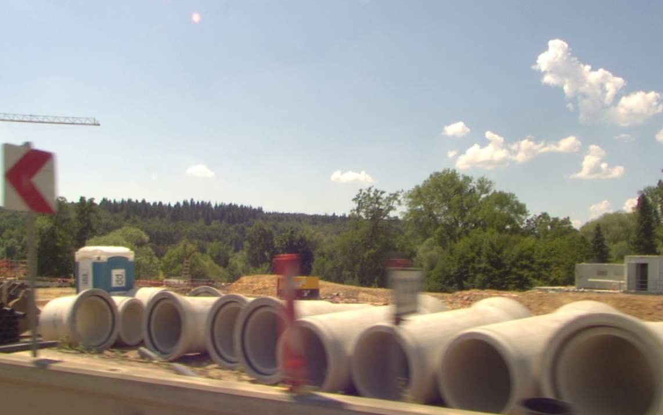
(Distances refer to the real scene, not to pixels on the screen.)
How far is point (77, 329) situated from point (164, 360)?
3.64 meters

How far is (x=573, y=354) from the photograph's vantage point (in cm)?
621

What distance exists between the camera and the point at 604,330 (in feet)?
19.7

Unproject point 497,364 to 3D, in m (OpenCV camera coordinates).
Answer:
(2.20, 2.02, 7.69)

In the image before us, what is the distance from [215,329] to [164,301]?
4.92 ft

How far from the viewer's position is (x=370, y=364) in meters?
7.63

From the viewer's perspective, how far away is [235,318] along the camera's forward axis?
35.1ft

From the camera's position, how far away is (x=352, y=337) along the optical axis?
25.4ft

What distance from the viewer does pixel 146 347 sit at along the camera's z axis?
11.1 metres

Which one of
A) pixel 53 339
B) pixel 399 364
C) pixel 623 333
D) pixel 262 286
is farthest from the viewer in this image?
pixel 262 286

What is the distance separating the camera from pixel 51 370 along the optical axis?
743 cm

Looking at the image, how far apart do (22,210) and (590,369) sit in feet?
20.1

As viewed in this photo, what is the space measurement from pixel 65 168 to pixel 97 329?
28.6 ft

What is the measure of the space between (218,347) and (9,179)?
6.59 meters

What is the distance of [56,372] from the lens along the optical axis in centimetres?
729

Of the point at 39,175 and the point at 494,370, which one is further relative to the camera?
the point at 494,370

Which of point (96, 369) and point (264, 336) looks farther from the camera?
point (264, 336)

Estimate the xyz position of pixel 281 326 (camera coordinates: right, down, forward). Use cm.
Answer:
(-89, 201, 985)

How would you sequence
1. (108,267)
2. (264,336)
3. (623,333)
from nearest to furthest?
(623,333), (264,336), (108,267)

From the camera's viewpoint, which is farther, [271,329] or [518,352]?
[271,329]

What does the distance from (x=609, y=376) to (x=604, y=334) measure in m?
1.27

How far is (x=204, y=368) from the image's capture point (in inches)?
395

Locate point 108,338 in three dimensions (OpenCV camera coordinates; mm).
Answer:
(-4938, 2766, 12034)
